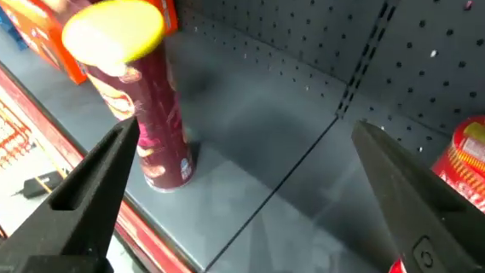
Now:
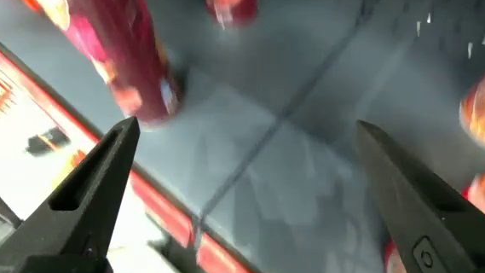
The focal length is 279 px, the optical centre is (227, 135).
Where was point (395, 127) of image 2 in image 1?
[363, 204]
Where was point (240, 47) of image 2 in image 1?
[243, 128]
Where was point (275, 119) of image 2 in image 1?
[268, 190]
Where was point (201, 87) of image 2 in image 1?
[209, 159]
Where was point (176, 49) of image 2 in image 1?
[191, 126]
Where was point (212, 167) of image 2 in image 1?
[215, 228]
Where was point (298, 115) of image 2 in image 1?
[287, 189]
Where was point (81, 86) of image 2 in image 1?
hidden
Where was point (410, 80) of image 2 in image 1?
hidden
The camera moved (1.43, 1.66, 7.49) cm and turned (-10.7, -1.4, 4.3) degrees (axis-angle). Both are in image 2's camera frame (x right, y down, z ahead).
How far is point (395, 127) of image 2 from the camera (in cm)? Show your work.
Match in image 1: (363, 204)
Lens distortion: small
With the camera's turn undone = (363, 204) rotated by (10.7, 1.4, -4.3) degrees = (371, 141)
Parallax in x = 371 - 395 = -24 px
Pixels from centre = 371 - 227 = 144 px
Depth = (focal length × move right - pixels from centre × move ahead) / parallax = (279 × 1.43 - 144 × 7.49) / (-24) = (398.97 - 1078.56) / (-24) = -679.59 / (-24) = 28.3 cm
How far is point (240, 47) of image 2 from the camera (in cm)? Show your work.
Match in image 1: (243, 128)
Lens distortion: small
With the camera's turn undone = (243, 128) rotated by (10.7, 1.4, -4.3) degrees = (248, 74)
Parallax in y = 74 - 47 = 27 px
Pixels from centre = 74 - 135 = -61 px
Depth = (focal length × move down - pixels from centre × move ahead) / parallax = (279 × 1.66 - (-61) × 7.49) / 27 = (463.14 - (-456.89)) / 27 = 920.03 / 27 = 34.1 cm
